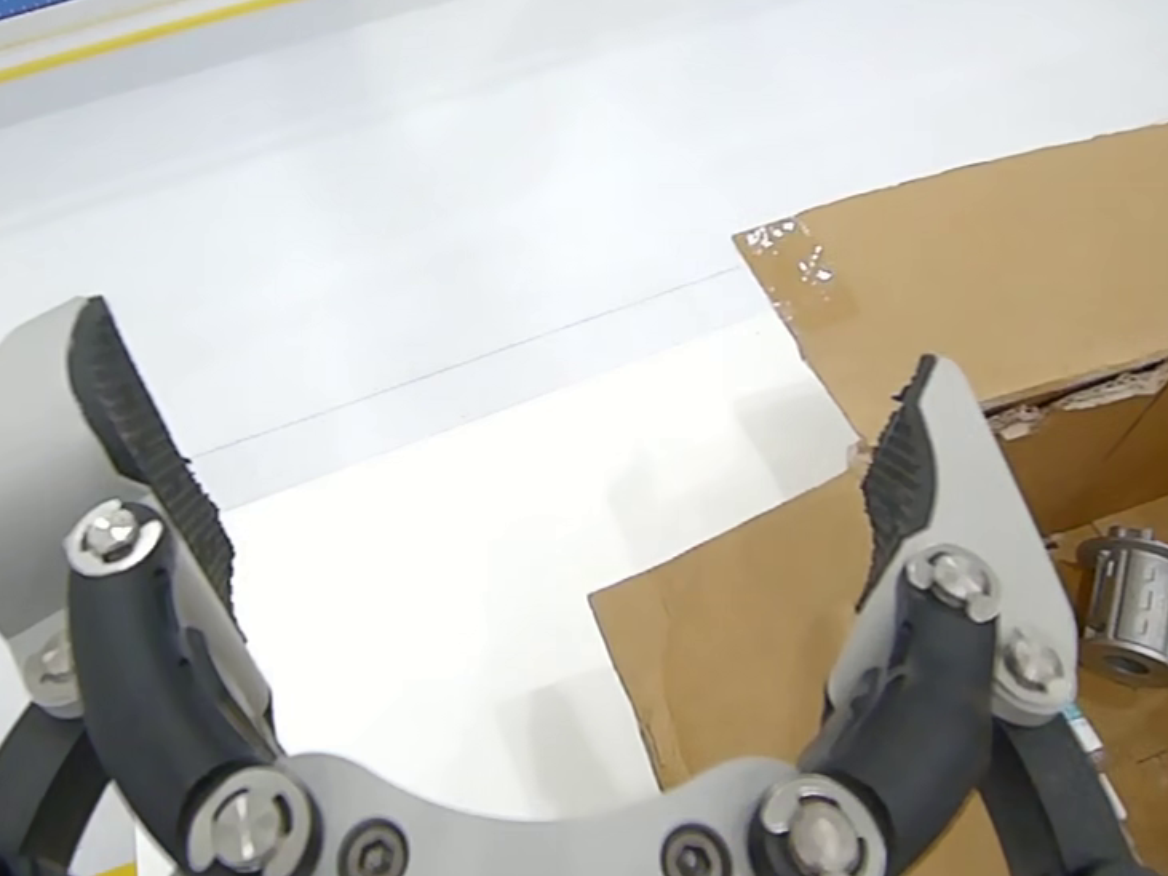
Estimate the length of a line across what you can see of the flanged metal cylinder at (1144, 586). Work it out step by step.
Physical span ≈ 7.2 cm
Edges: (1144, 531), (1144, 686)
Apparent span = 686 - 531 = 155 px
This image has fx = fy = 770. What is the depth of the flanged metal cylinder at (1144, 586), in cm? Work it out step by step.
Depth = focal length × physical span / apparent span = 770 × 7.2 / 155 = 35.8 cm
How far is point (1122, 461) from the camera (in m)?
0.361
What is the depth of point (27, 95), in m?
2.315
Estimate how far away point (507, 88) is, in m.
2.051
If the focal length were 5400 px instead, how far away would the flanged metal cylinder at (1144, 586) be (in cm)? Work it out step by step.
Depth = focal length × physical span / apparent span = 5400 × 7.2 / 155 = 250.8 cm
